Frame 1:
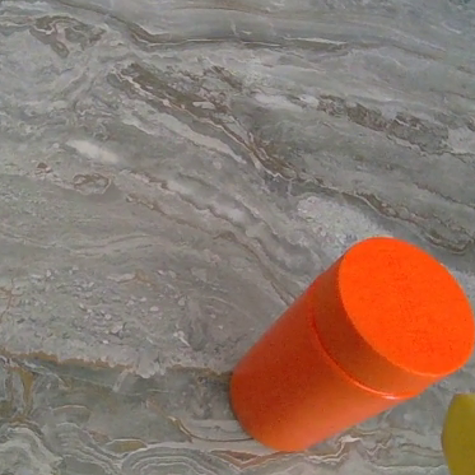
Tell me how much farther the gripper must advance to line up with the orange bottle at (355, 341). approximately 56 millimeters
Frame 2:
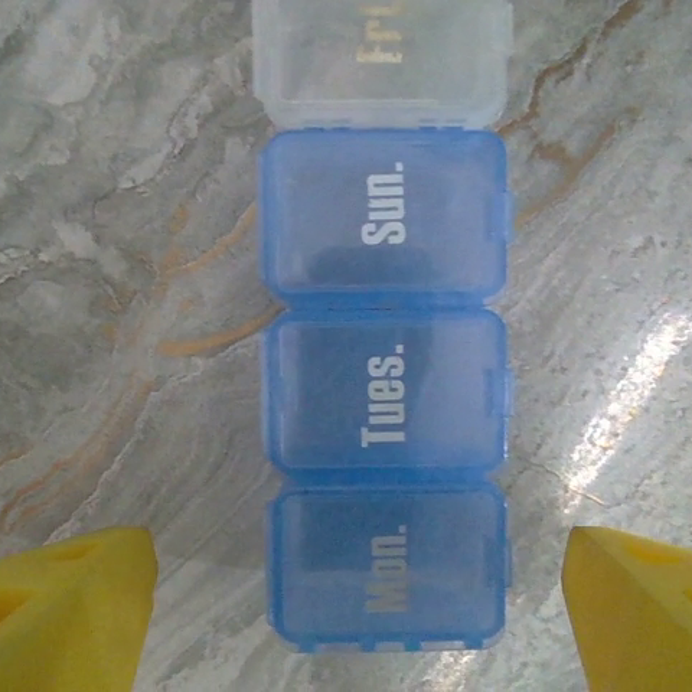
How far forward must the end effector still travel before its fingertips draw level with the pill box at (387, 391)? approximately 12 millimeters
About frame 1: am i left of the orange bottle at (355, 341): yes
